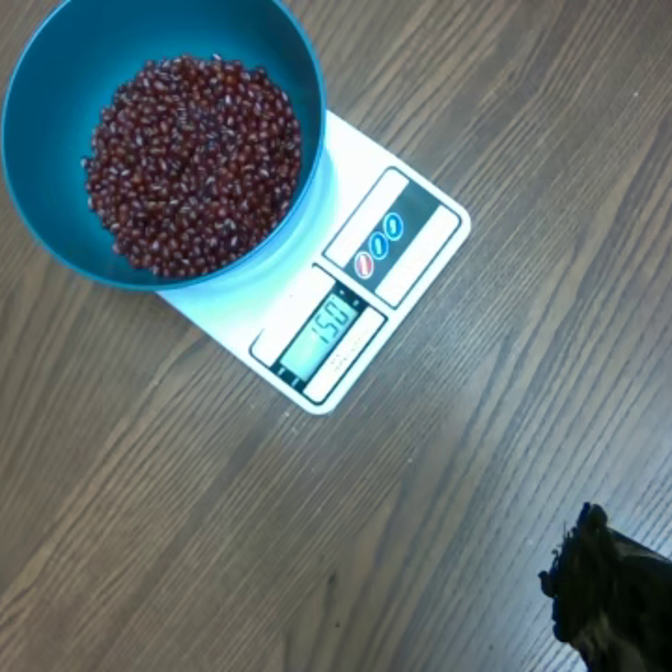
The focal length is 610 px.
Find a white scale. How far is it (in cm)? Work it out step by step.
Location: (305, 310)
Opposite edges: (241, 359), (398, 159)
Size in pixels = √((398 − 241)² + (359 − 159)²) = 254 px
Physical size ≈ 15.2 cm
Distance from the camera = focal length × physical size / size in pixels = 610 × 15.2 / 254 = 36.5 cm
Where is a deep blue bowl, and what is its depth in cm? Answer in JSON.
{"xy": [88, 49], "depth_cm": 33.5}
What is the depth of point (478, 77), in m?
0.377
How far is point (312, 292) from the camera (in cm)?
36.4
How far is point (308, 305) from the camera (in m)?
0.364
